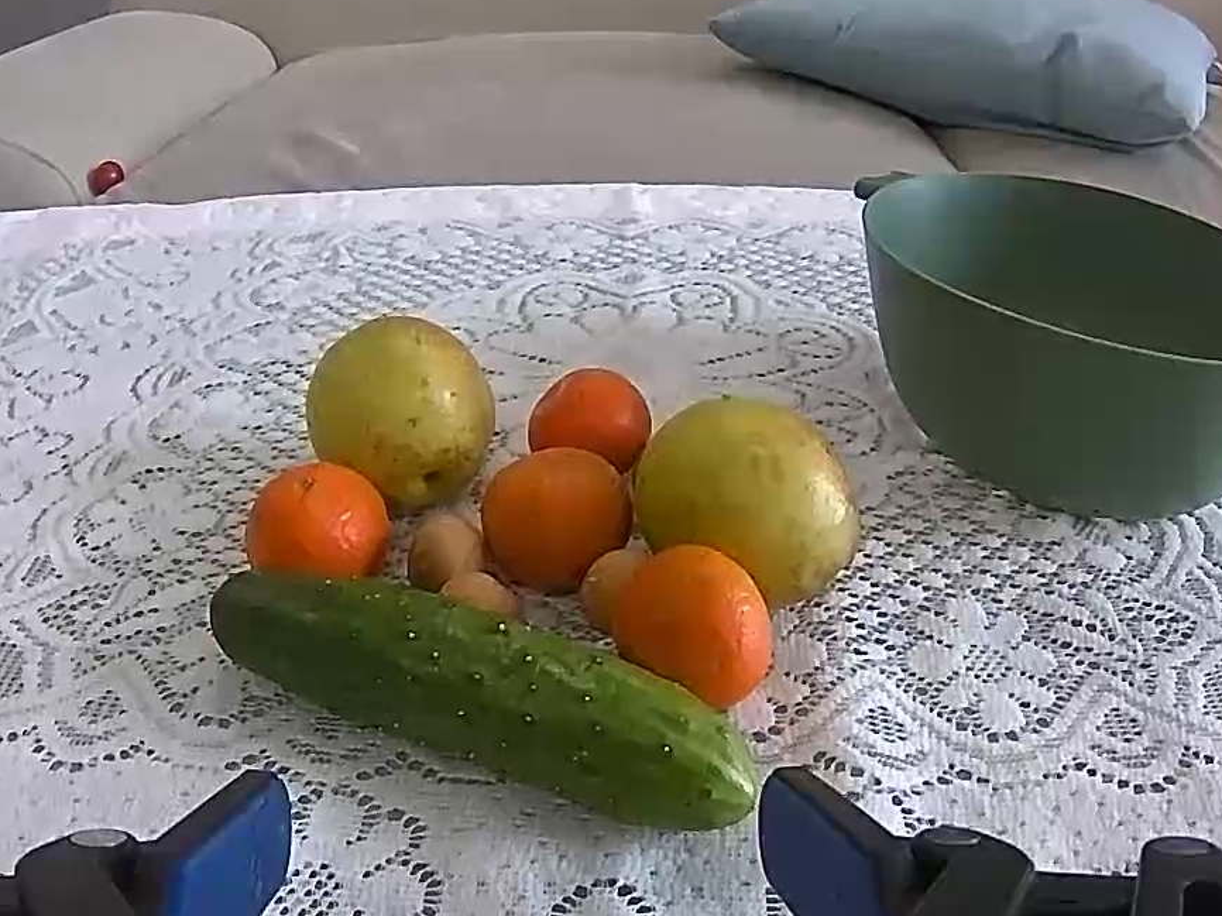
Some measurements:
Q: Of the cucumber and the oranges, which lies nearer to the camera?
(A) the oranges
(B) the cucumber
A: B
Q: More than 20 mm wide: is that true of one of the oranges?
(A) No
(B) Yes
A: B
